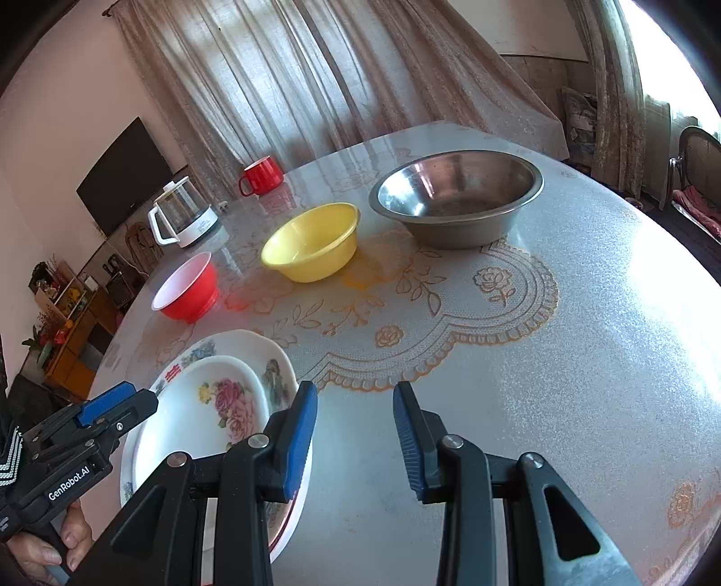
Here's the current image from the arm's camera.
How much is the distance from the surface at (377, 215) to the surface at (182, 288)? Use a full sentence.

The Euclidean distance from the surface at (377, 215) to the surface at (182, 288) measures 30.8 cm.

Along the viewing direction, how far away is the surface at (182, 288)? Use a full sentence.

From the viewpoint of this photo, the surface at (182, 288) is 36.6 cm away.

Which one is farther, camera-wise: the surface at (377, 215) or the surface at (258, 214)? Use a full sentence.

Between the surface at (258, 214) and the surface at (377, 215), the one that lies farther from the camera is the surface at (258, 214).

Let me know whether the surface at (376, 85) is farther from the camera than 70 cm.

yes

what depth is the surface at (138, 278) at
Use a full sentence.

The surface at (138, 278) is at a depth of 197.9 cm.

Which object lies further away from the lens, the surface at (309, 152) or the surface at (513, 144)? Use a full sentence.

As for the surface at (309, 152) and the surface at (513, 144), the farther away is the surface at (309, 152).

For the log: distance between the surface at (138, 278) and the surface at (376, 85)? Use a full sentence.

The distance separating the surface at (138, 278) and the surface at (376, 85) is roughly 249.8 cm.

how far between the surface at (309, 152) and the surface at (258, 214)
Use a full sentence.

The direct distance between the surface at (309, 152) and the surface at (258, 214) works out to 132.3 cm.

